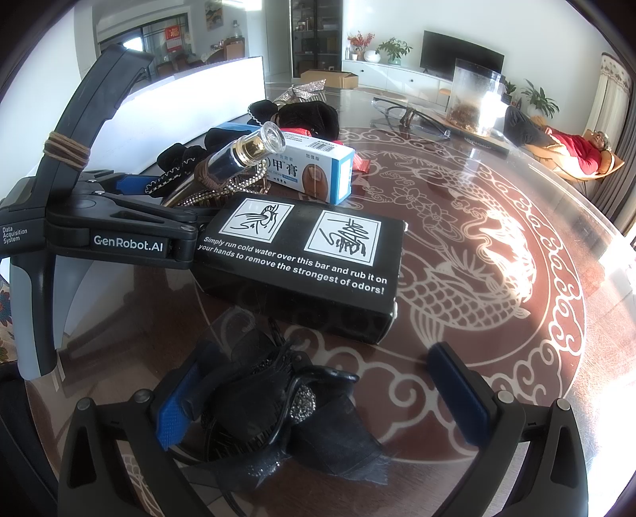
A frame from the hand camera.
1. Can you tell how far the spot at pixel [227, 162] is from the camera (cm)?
The spot at pixel [227, 162] sits about 11.4 centimetres away.
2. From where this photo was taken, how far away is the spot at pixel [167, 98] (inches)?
Looks like 6.5 inches.
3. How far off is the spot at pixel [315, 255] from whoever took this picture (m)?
The spot at pixel [315, 255] sits about 0.102 metres away.
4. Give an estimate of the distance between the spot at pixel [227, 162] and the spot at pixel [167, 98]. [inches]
They're about 6.7 inches apart.
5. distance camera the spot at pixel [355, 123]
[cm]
I'd estimate 28.8 centimetres.
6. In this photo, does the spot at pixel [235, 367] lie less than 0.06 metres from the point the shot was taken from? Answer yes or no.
no
